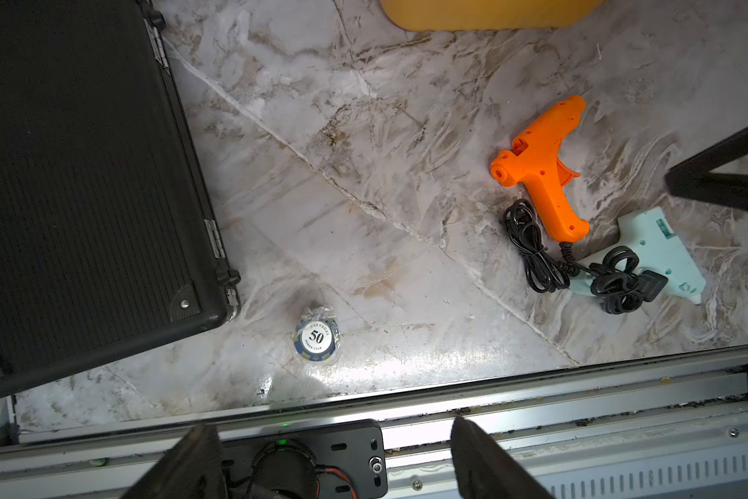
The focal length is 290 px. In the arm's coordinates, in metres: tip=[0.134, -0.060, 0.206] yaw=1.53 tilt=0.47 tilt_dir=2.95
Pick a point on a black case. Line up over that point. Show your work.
Black case: at (76, 263)
Where the gripper would land: (321, 333)
Gap right in the image ≈ -0.185 m
Gap up in the image ≈ 0.055 m
Image right, in the arm's axes = (cos(yaw), sin(yaw)) = (cos(1.53), sin(1.53)) = (0.041, 0.999)
Image up, in the arm's axes = (-sin(yaw), cos(yaw)) = (-0.999, 0.041)
Move = gap right × image right + gap up × image up = -0.185 × (0.041, 0.999) + 0.055 × (-0.999, 0.041) = (-0.063, -0.183) m
Goal = tip + move = (0.134, -0.060) + (-0.063, -0.183) = (0.071, -0.243) m
Distance to move = √((-0.063)² + (-0.183)²) = 0.194 m
Lined up already (within 0.02 m)? 0.194 ≥ 0.02, so no
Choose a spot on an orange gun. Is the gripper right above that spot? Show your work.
Orange gun: at (530, 165)
Where the gripper would land: (321, 333)
Gap right in the image ≈ 0.198 m
Gap up in the image ≈ 0.143 m
Image right, in the arm's axes = (cos(yaw), sin(yaw)) = (cos(1.53), sin(1.53)) = (0.041, 0.999)
Image up, in the arm's axes = (-sin(yaw), cos(yaw)) = (-0.999, 0.041)
Move = gap right × image right + gap up × image up = 0.198 × (0.041, 0.999) + 0.143 × (-0.999, 0.041) = (-0.135, 0.204) m
Goal = tip + move = (0.134, -0.060) + (-0.135, 0.204) = (-0.001, 0.144) m
Distance to move = √((-0.135)² + 0.204²) = 0.245 m
Lined up (within 0.02 m)? 0.245 ≥ 0.02, so no
